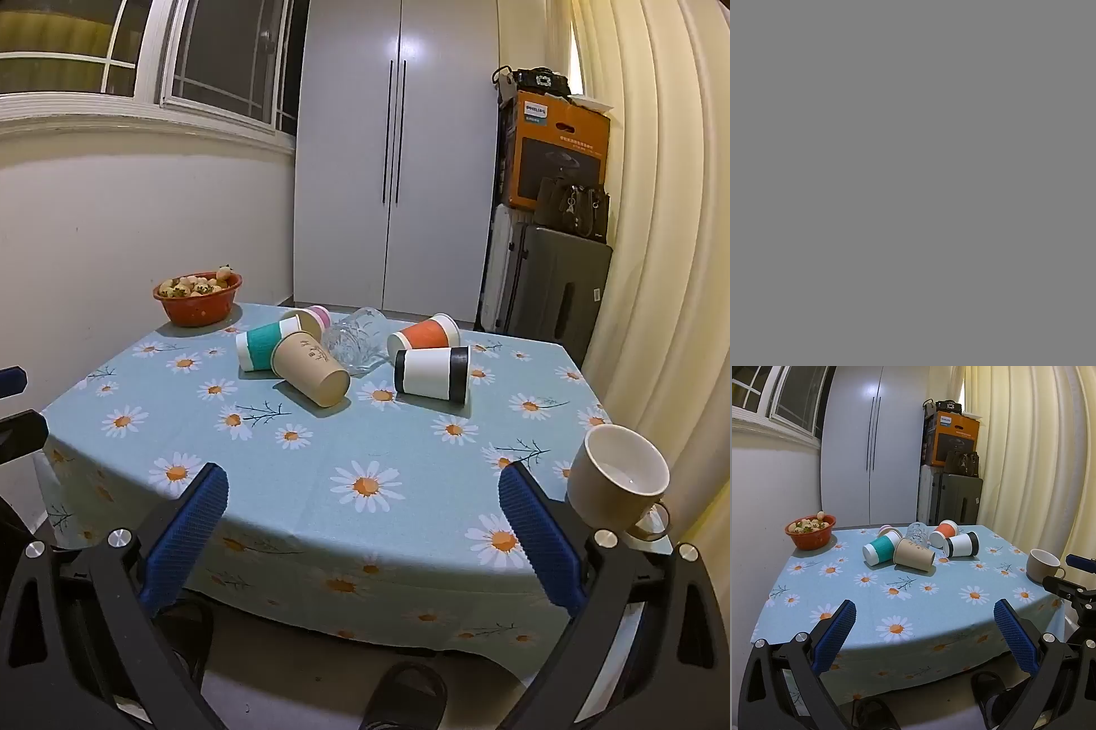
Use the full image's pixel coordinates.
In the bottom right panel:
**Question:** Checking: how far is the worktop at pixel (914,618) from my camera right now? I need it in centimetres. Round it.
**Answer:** 29 centimetres

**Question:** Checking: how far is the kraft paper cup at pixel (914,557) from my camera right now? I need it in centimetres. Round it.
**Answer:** 41 centimetres

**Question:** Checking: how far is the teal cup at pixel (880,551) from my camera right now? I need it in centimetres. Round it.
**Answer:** 42 centimetres

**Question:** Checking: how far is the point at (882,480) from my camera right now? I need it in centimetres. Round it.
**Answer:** 163 centimetres

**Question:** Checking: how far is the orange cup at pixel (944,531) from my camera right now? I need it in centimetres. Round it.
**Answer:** 54 centimetres

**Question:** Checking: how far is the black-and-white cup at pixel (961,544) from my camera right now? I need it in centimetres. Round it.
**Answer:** 47 centimetres

